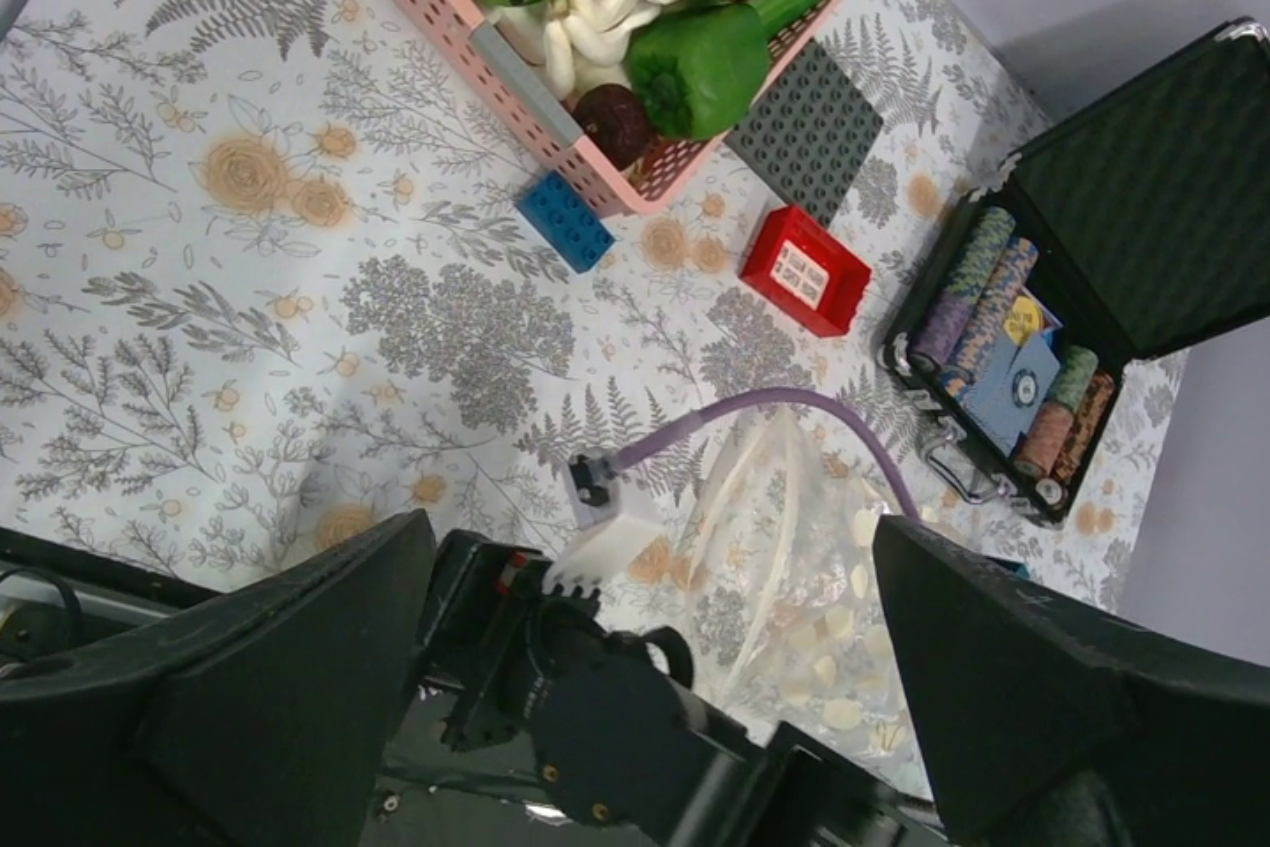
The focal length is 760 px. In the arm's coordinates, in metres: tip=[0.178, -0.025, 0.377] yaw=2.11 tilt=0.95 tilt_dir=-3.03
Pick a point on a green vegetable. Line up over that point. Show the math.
Green vegetable: pixel (697, 53)
Spot straight below the gripper: (358, 443)
Error right in the picture ≈ 0.176 m
Error up in the picture ≈ 0.233 m
Picture right, in the arm's axes = (cos(yaw), sin(yaw)) = (cos(2.11), sin(2.11)) = (-0.513, 0.858)
Picture up, in the arm's axes = (-sin(yaw), cos(yaw)) = (-0.858, -0.513)
Move = error right * picture right + error up * picture up = 0.176 * (-0.513, 0.858) + 0.233 * (-0.858, -0.513) = (-0.290, 0.031) m
Target = tip + move = (0.178, -0.025) + (-0.290, 0.031) = (-0.112, 0.006) m
Length of the move = sqrt((-0.290)^2 + 0.031^2) = 0.292 m
Lined up already (within 0.02 m)? 0.292 >= 0.02, so no
